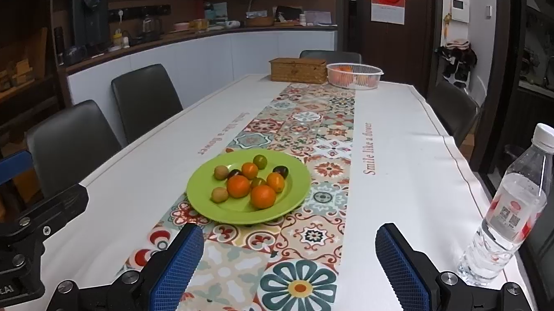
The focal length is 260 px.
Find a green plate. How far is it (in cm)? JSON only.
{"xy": [234, 211], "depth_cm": 38.4}
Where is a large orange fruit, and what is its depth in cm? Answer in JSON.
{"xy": [264, 196], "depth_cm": 38.1}
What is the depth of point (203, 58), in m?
1.663
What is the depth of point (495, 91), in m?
1.382
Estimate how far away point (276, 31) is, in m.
1.934
